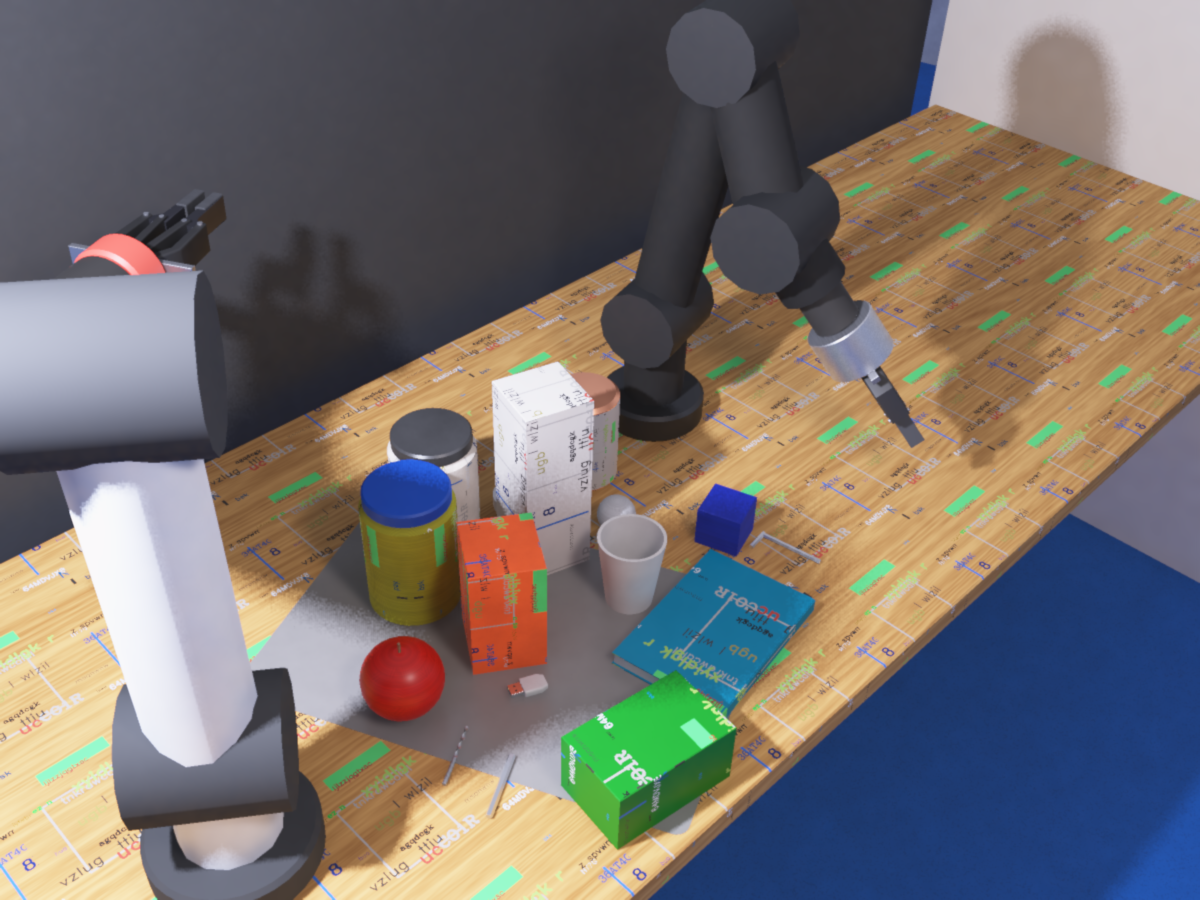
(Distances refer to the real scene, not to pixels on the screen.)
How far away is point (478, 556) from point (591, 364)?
1.621 feet

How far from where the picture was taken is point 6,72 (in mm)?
1080

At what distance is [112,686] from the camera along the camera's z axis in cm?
112.5

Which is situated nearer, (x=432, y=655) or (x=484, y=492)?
(x=432, y=655)

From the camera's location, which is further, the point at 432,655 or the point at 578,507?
the point at 578,507

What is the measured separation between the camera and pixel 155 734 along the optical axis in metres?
0.850

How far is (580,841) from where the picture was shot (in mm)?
1013

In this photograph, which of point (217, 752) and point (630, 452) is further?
point (630, 452)

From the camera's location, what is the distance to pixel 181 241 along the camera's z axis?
1056 mm

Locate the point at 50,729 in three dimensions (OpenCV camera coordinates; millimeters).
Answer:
(-473, 241, 1087)

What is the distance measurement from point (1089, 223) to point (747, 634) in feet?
3.348

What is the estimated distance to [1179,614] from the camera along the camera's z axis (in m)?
2.142

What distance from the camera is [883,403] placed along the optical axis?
1225 mm

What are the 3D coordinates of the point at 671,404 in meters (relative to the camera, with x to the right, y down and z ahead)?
(0.080, -0.051, 1.416)

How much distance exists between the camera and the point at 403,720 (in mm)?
1084

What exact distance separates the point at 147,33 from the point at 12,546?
0.541 metres

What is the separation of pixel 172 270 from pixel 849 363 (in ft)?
2.033

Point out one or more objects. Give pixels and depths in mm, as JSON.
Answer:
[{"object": "cube", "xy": [725, 519], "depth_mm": 1253}, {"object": "cup", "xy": [628, 575], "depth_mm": 1167}]
